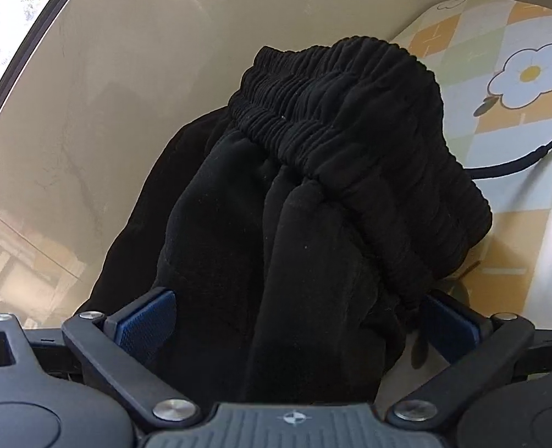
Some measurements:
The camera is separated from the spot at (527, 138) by 16 cm.
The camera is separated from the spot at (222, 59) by 38 cm.
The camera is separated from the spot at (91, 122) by 41 cm.
